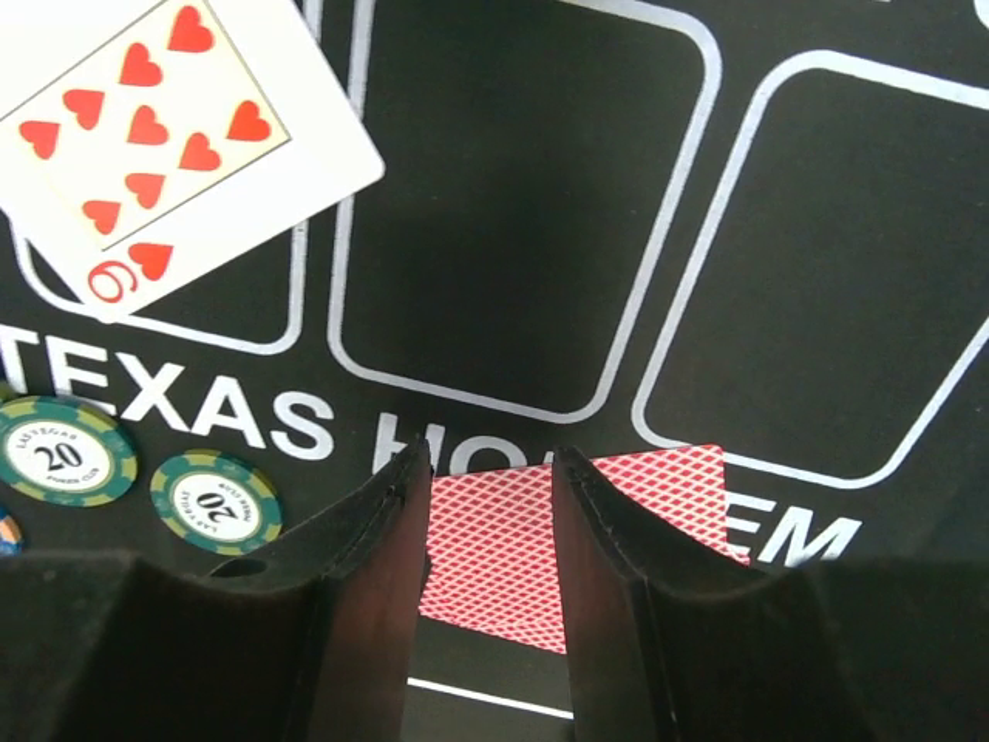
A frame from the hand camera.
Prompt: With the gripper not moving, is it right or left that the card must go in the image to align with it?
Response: right

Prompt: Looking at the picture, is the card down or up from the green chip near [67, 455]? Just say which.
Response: up

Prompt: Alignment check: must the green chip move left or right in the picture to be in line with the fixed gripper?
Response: right

